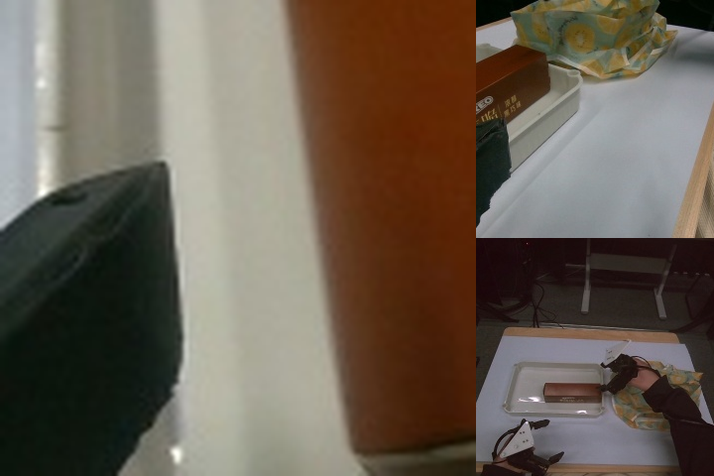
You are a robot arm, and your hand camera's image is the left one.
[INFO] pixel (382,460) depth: 16 cm.
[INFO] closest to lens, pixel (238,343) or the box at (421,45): The box at (421,45).
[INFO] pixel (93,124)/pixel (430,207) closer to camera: Pixel (430,207).
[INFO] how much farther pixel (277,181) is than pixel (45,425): 16 cm.
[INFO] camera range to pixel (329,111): 18 cm.
